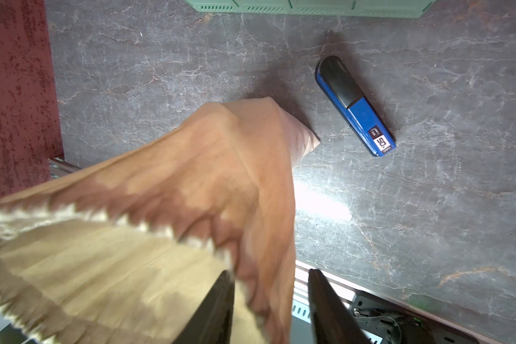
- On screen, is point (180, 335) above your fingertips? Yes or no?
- no
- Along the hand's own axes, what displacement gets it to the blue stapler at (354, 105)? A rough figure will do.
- right by 11 cm, up by 5 cm, forward by 20 cm
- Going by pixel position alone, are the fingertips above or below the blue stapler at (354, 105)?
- below
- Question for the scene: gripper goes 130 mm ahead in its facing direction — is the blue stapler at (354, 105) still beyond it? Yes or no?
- yes
